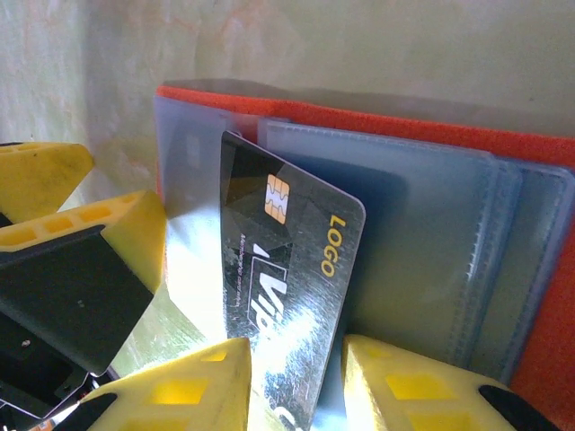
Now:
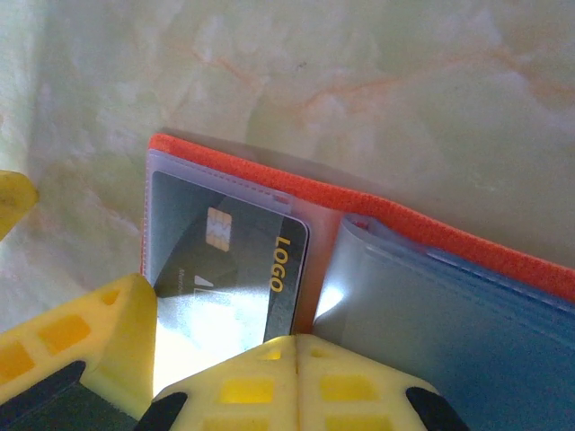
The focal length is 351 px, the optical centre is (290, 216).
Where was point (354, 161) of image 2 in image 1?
[253, 62]
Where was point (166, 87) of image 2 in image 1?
[150, 52]
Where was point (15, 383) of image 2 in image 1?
[43, 239]
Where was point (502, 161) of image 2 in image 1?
[332, 24]
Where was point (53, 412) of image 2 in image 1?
[62, 254]
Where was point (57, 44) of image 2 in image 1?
[93, 46]
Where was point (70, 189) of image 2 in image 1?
[110, 155]
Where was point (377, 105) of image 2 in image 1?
[258, 13]
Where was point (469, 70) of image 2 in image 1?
out of view
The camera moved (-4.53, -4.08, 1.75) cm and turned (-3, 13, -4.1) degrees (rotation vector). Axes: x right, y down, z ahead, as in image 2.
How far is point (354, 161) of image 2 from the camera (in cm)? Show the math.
Same point in image 1: (253, 62)
Lens distortion: small
Without the rotation = (253, 62) rotated by (3, -13, 4.1) degrees = (180, 26)
Disparity in x = 180 - 354 = -174 px
Pixels from centre = 180 - 290 = -110 px
Depth = (focal length · move right - pixels from centre · move ahead) / disparity = (351 · (-4.53) - (-110) · 1.75) / (-174) = (-1590.03 - (-192.5)) / (-174) = -1397.53 / (-174) = 8.0 cm
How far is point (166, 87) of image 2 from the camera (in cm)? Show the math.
Same point in image 1: (150, 52)
Lens distortion: small
Without the rotation = (150, 52) rotated by (3, -13, 4.1) degrees = (56, -8)
Disparity in x = 56 - 166 = -110 px
Pixels from centre = 56 - 290 = -234 px
Depth = (focal length · move right - pixels from centre · move ahead) / disparity = (351 · (-4.53) - (-234) · 1.75) / (-110) = (-1590.03 - (-409.5)) / (-110) = -1180.53 / (-110) = 10.7 cm
